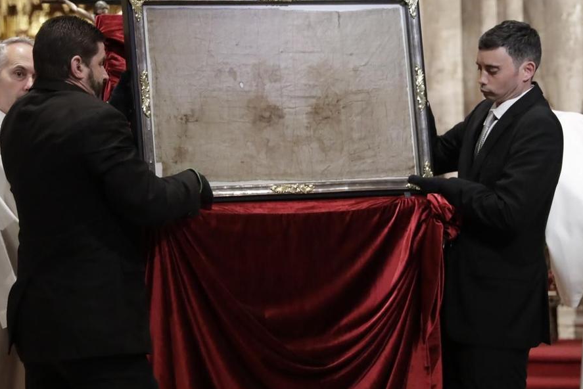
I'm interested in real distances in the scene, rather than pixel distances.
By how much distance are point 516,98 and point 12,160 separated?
136 cm

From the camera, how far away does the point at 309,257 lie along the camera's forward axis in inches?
166

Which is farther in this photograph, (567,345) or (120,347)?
(567,345)

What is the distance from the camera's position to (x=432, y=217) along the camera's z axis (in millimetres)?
4259

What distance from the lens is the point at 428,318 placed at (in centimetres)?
426

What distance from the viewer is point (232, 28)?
171 inches

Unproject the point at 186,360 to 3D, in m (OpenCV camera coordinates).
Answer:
(-0.27, 0.42, 4.12)

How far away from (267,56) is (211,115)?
0.24 metres

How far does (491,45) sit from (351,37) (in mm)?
399

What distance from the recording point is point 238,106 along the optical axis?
4.29 meters

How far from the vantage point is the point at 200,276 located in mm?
4116

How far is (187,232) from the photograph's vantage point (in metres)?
4.10

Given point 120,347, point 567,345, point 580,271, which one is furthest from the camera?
point 567,345

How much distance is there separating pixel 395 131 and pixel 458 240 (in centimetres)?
36

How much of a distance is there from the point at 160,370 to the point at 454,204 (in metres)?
0.87

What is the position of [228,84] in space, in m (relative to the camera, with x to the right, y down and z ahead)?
(-0.17, -0.29, 4.30)

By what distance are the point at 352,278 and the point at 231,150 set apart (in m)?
0.47

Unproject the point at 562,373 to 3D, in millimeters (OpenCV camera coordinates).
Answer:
(1452, 960, 8680)

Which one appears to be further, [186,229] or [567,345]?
[567,345]

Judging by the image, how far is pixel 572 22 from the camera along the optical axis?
9656mm

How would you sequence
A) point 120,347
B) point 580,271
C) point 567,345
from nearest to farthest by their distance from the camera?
point 120,347 < point 580,271 < point 567,345

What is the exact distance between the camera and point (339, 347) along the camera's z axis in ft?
13.9

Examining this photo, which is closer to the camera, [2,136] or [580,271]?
[2,136]
